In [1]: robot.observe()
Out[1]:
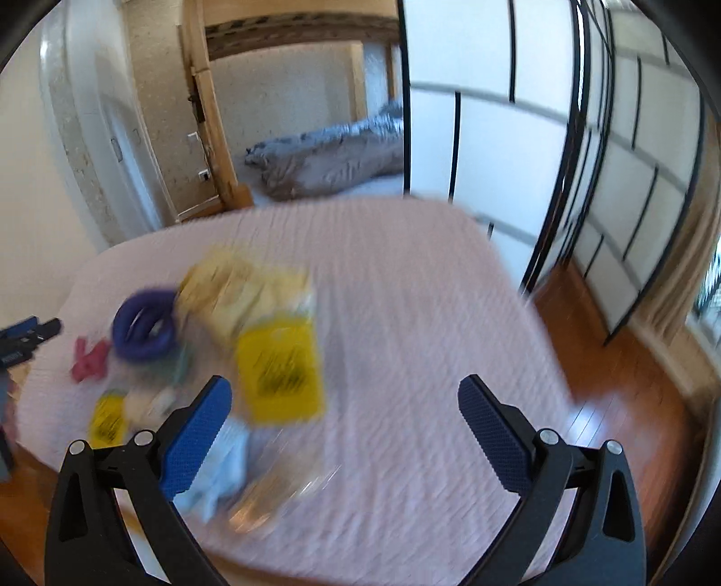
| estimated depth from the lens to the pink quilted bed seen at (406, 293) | 25.8 cm. |
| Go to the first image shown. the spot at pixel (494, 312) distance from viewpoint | 23.3 cm. |
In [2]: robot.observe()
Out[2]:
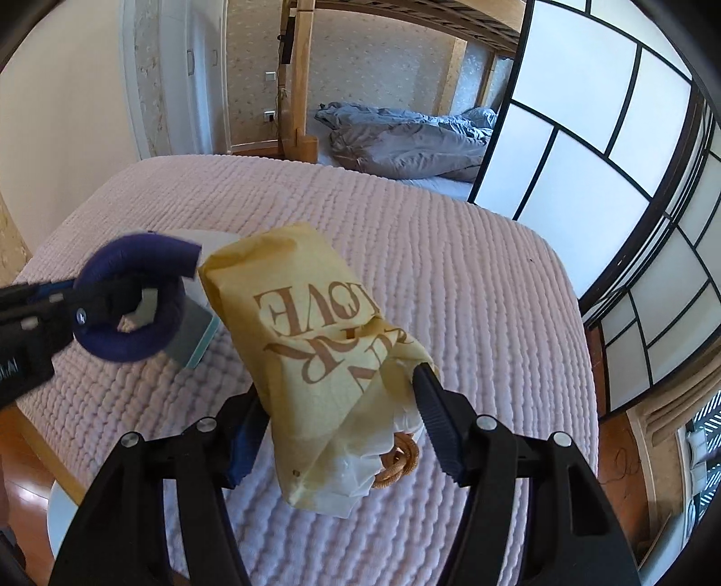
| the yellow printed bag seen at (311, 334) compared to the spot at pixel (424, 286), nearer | The yellow printed bag seen at (311, 334). |
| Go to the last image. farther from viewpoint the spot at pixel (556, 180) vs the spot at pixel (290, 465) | The spot at pixel (556, 180). |
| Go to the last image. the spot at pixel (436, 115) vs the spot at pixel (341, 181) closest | The spot at pixel (341, 181). |
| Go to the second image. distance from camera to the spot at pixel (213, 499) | 4.7 cm. |
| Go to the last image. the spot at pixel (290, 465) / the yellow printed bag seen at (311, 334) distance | 4.4 cm. |
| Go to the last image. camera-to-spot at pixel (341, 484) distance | 9.0 cm. |
